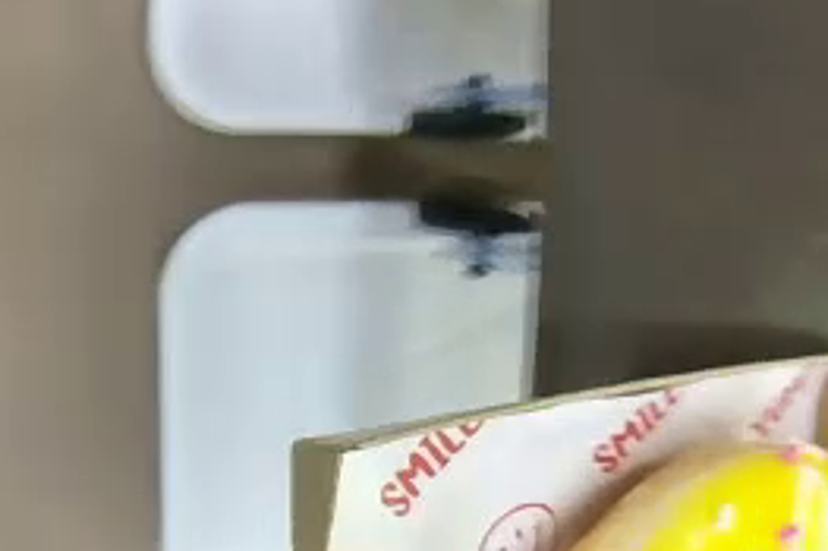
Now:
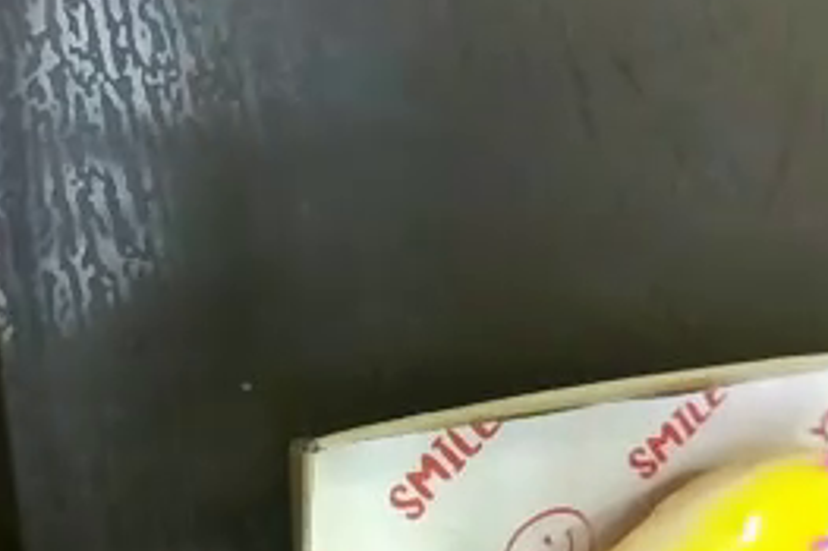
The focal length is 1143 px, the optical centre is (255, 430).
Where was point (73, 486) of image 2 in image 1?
[596, 52]
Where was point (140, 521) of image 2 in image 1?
[621, 74]
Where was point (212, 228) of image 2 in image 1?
out of view
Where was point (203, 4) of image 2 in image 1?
out of view
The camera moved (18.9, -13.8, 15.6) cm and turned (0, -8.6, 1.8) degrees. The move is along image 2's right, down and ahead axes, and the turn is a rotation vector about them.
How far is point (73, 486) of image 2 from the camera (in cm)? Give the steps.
In image 1: (596, 52)
Lens distortion: too large to triangulate
Estimated depth ≈ 17.7 cm
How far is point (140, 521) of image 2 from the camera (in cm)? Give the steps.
In image 1: (621, 74)
Lens distortion: too large to triangulate
Estimated depth ≈ 18.0 cm
